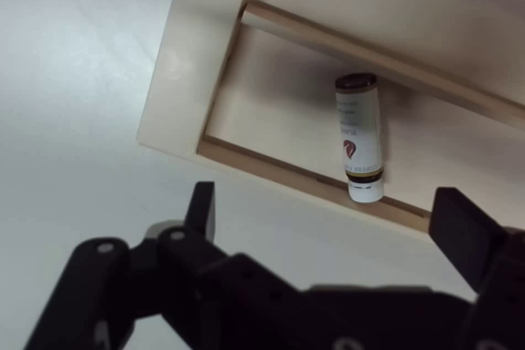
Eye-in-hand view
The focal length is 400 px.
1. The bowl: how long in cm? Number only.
Bowl not visible.
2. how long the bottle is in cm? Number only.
8.2
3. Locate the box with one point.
(178, 96)
